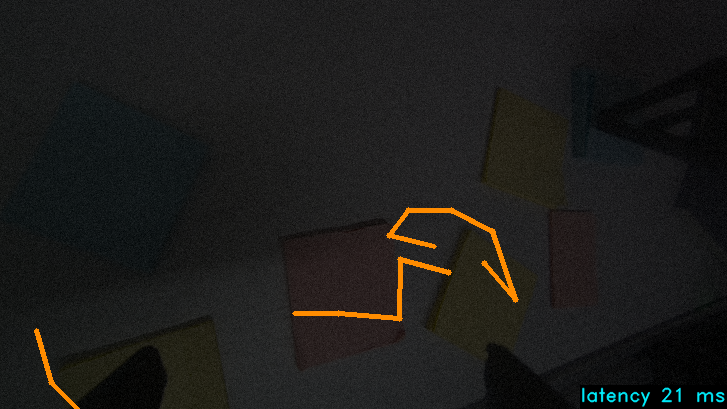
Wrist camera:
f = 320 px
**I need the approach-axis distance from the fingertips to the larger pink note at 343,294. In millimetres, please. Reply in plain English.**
The forward distance from the fingertips along the gripper's axis to the larger pink note at 343,294 is 94 millimetres.

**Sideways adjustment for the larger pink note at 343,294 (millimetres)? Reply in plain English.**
Measured sideways from the fingers, the position of the larger pink note at 343,294 is 9 millimetres to the right.

